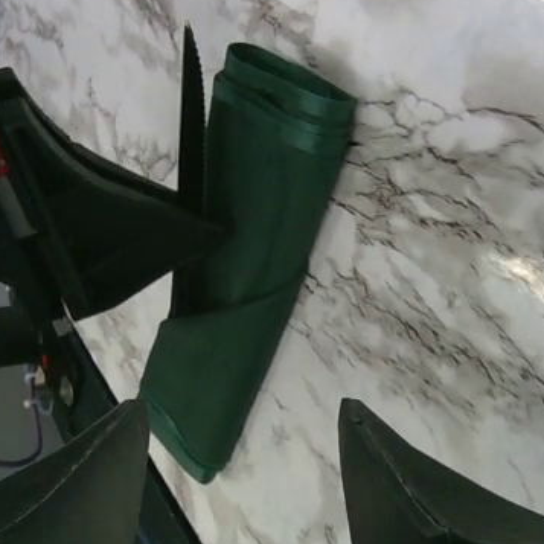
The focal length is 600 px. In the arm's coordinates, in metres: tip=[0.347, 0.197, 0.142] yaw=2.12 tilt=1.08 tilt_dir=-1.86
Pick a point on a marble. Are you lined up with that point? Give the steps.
Marble: at (528, 288)
Where the gripper would land, going straight down: (505, 351)
Error right in the picture ≈ 0.008 m
Error up in the picture ≈ 0.024 m
Picture right, in the arm's axes = (cos(yaw), sin(yaw)) = (cos(2.12), sin(2.12)) = (-0.522, 0.853)
Picture up, in the arm's axes = (-sin(yaw), cos(yaw)) = (-0.853, -0.522)
Move = error right × picture right + error up × picture up = 0.008 × (-0.522, 0.853) + 0.024 × (-0.853, -0.522) = (-0.025, -0.006) m
New position = tip + move = (0.347, 0.197) + (-0.025, -0.006) = (0.322, 0.191) m
Distance to move = √((-0.025)² + (-0.006)²) = 0.026 m
Lined up (within 0.02 m)? 0.026 ≥ 0.02, so no
